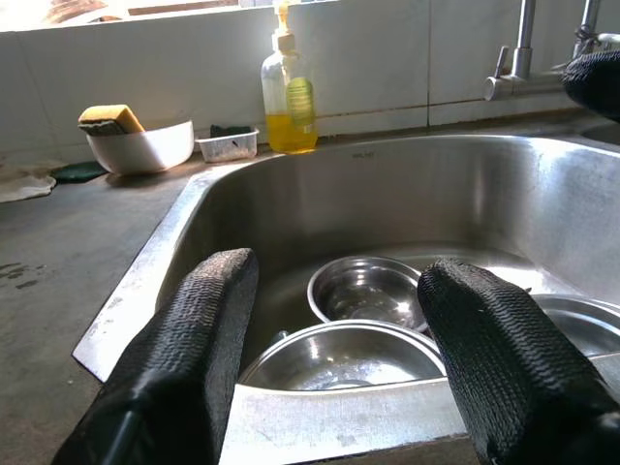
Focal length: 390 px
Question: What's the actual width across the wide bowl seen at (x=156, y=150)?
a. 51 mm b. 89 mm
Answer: a.

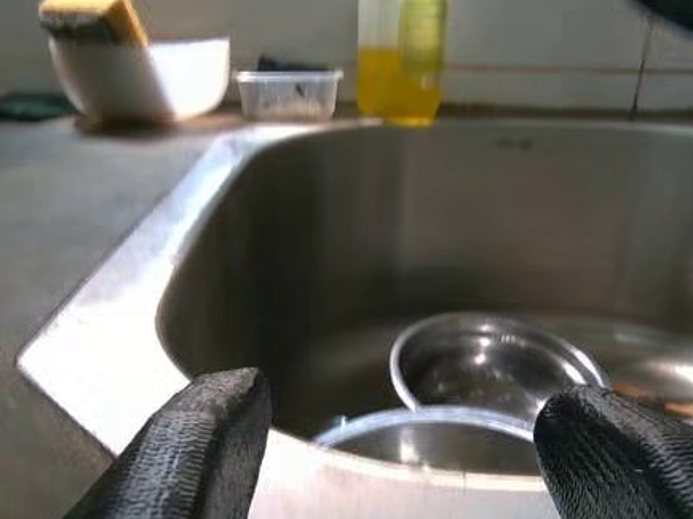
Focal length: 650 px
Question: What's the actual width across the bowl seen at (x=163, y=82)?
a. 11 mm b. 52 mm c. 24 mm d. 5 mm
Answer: b.

